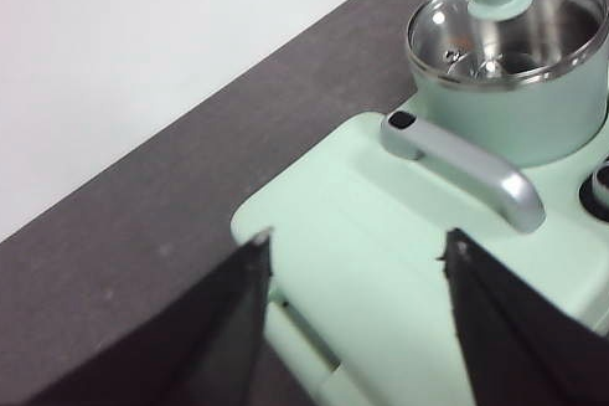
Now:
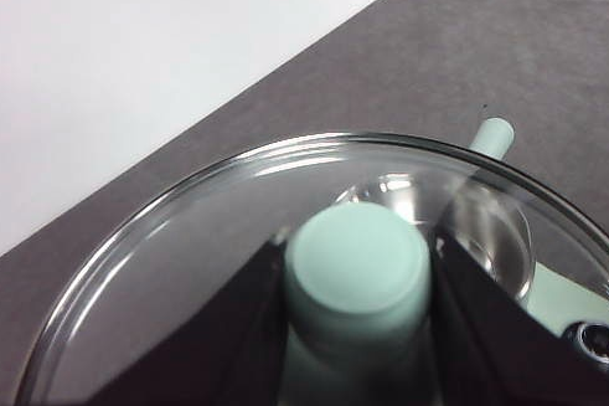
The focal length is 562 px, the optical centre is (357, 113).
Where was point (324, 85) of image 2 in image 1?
out of view
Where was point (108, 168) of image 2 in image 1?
[244, 58]
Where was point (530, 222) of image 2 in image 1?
moved
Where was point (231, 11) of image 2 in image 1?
out of view
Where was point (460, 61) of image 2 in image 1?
out of view
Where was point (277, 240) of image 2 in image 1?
on the gripper
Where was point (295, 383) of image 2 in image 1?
moved
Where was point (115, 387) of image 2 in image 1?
on the gripper
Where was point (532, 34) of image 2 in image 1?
out of view
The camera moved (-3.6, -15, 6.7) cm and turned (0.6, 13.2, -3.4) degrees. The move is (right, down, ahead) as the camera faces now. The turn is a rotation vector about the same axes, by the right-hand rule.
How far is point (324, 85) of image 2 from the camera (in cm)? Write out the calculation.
Same point in image 1: out of view, so can't triangulate
Depth ≈ 77.7 cm
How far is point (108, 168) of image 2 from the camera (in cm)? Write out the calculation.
Same point in image 1: (244, 58)
Lens distortion: small
Corrected for the turn = (244, 58) rotated by (-0.6, -13.2, 3.4) degrees = (104, 49)
Disparity in y = 49 - 168 = -119 px
Pixels from centre = 49 - 113 = -64 px
Depth = (focal length · move down - pixels from centre · move ahead) / disparity = (562 · (-15) - (-64) · 6.7) / (-119) = (-8430 - (-428.8)) / (-119) = -8001.2 / (-119) = 67.2 cm
